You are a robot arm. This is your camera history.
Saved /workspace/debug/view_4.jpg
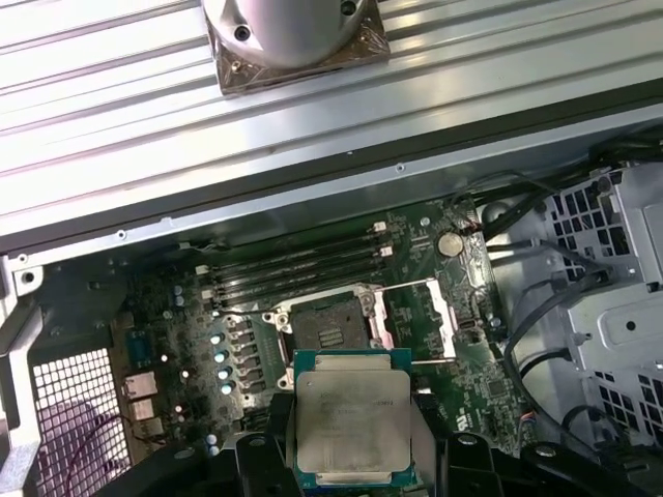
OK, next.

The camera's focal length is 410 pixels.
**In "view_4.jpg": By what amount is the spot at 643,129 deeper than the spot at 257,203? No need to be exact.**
66mm

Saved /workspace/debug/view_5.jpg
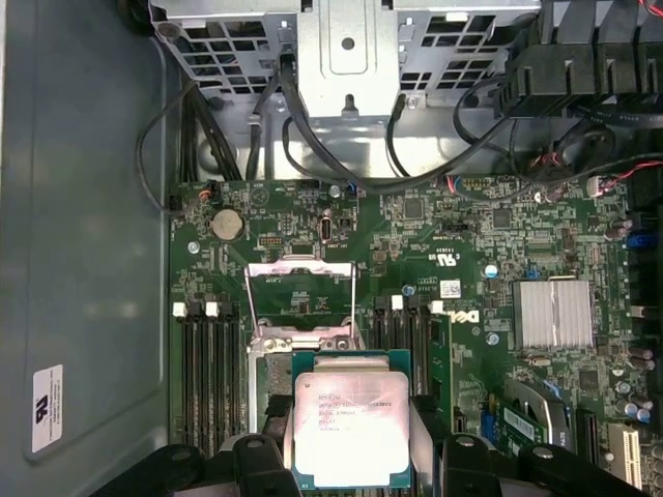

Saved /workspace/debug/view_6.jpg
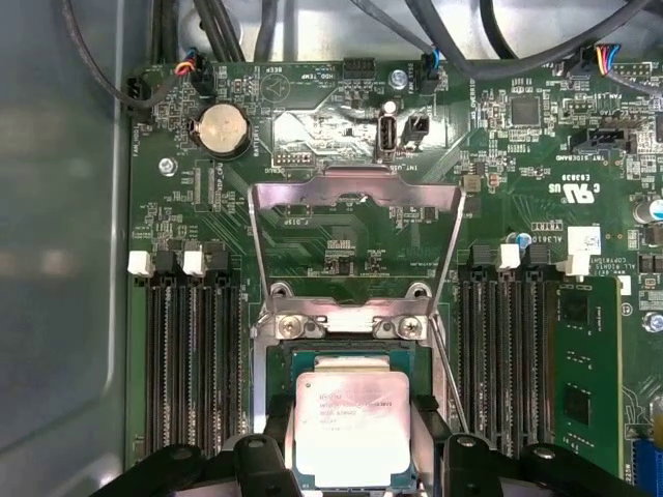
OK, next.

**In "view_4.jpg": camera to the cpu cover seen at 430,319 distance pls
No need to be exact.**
338mm

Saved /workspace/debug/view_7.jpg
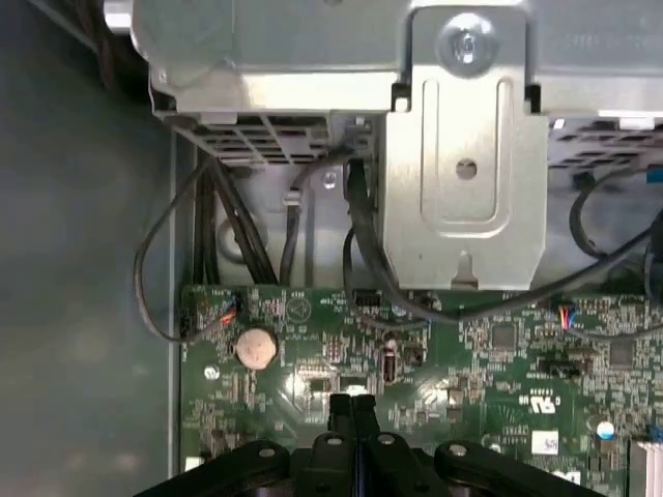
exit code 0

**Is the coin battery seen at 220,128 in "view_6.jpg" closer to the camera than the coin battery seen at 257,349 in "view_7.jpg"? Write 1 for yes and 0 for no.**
1

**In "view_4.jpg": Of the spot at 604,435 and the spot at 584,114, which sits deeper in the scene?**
the spot at 604,435

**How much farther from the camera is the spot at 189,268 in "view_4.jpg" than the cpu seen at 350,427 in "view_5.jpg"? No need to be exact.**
193mm

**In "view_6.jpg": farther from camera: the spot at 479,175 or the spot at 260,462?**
the spot at 479,175

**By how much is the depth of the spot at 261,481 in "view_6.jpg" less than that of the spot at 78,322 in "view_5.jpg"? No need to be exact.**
88mm

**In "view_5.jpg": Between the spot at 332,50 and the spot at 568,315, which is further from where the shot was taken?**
the spot at 568,315

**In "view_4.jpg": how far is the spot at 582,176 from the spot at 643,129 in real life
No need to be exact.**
50mm

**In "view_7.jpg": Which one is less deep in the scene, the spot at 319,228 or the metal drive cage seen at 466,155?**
the metal drive cage seen at 466,155

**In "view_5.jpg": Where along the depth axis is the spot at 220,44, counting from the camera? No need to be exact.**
224mm

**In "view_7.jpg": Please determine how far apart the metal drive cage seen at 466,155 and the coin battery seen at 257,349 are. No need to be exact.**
134mm

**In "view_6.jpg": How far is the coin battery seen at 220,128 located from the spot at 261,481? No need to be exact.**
127mm

